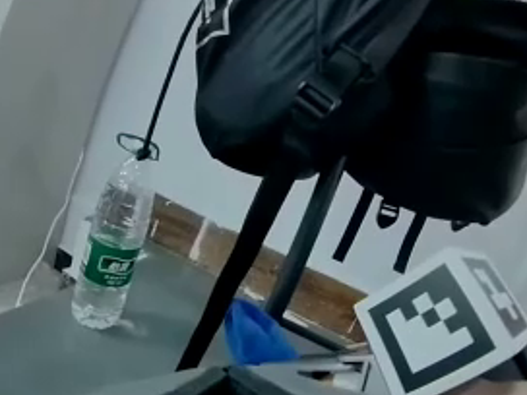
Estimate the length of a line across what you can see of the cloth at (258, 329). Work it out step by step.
Real size: about 5.3 cm
Edges: (226, 333), (282, 327)
Size in the image = sqrt((282 - 226)^2 + (333 - 327)^2) = 56 px
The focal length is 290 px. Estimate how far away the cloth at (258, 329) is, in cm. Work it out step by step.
Distance from the camera = focal length * real size / size in the image = 290 * 5.3 / 56 = 27.4 cm
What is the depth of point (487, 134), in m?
0.210
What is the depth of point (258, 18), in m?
0.261
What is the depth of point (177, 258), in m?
0.892
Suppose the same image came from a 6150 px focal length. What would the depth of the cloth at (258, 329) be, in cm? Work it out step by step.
Distance from the camera = focal length * real size / size in the image = 6150 * 5.3 / 56 = 582.1 cm
